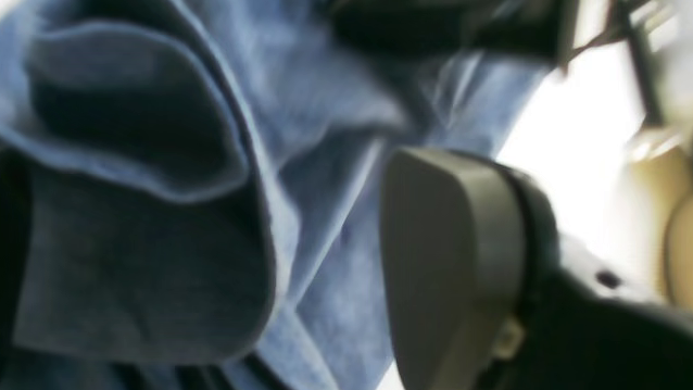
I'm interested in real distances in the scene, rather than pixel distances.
[request] How far is the spot at [326, 340] located from the spot at [608, 155]? A rough figure will do.
[reply] Approximately 260mm
[request] camera to the spot at [418, 127] distance pls
A rough figure will do.
[reply] Approximately 279mm
[request] So which is further, the spot at [608, 155] or the spot at [650, 376]?
[reply] The spot at [608, 155]
